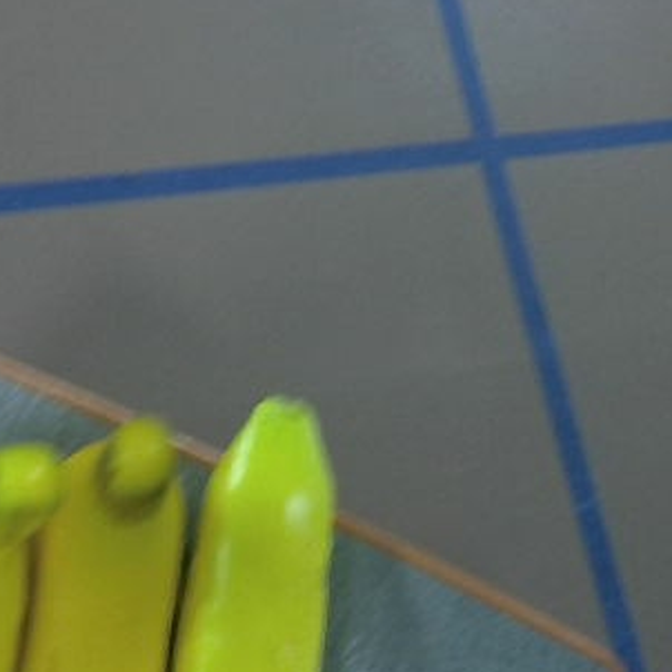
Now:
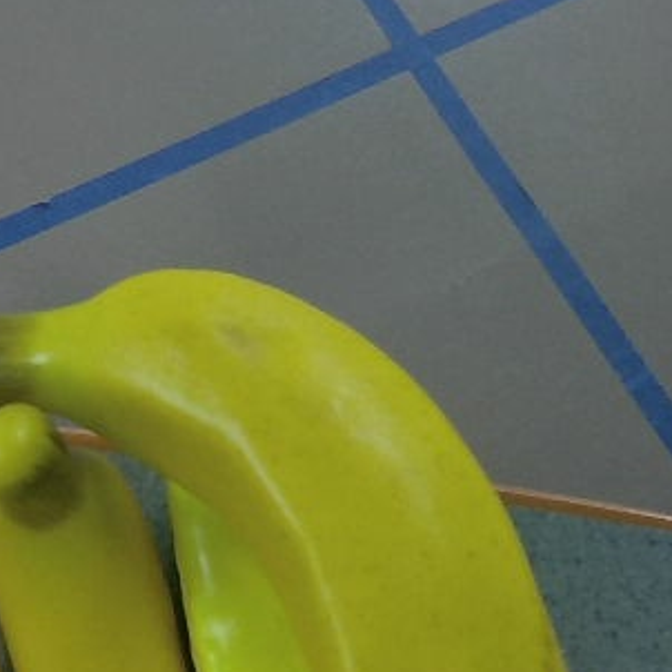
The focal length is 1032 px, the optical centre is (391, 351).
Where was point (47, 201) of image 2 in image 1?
[130, 174]
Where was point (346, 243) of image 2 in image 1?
[380, 303]
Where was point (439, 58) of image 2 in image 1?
[507, 161]
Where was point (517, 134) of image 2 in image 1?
[552, 255]
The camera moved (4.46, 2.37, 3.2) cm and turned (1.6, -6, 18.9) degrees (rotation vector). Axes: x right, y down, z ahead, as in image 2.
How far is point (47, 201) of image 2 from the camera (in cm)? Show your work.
In image 1: (130, 174)
Lens distortion: small
Corrected for the turn = (130, 174) rotated by (-1.6, 6, -18.9) degrees = (204, 281)
Disparity in x = 204 - 47 = 157 px
Pixels from centre = 204 - 391 = -187 px
Depth = (focal length · move right - pixels from centre · move ahead) / disparity = (1032 · 4.46 - (-187) · 3.2) / 157 = (4602.72 - (-598.4)) / 157 = 5201.12 / 157 = 33.1 cm
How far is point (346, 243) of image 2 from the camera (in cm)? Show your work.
In image 1: (380, 303)
Lens distortion: small
Corrected for the turn = (380, 303) rotated by (-1.6, 6, -18.9) degrees = (476, 320)
Disparity in x = 476 - 346 = 130 px
Pixels from centre = 476 - 391 = 85 px
Depth = (focal length · move right - pixels from centre · move ahead) / disparity = (1032 · 4.46 - 85 · 3.2) / 130 = (4602.72 - 272) / 130 = 4330.72 / 130 = 33.3 cm
